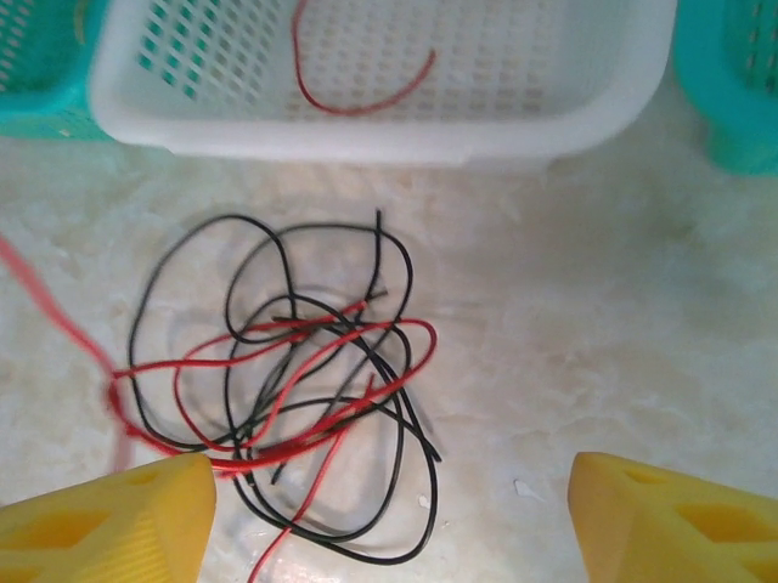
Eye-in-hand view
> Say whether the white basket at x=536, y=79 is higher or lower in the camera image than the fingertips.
higher
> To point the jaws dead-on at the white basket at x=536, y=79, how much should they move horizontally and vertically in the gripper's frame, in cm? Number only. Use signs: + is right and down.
8.5, -6.6
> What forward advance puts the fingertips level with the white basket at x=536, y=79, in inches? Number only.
9.1
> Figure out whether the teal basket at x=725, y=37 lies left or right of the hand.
right
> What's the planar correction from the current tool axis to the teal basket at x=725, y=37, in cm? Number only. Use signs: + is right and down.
10.9, -8.2
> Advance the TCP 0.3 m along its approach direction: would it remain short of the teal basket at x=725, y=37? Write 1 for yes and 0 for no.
0
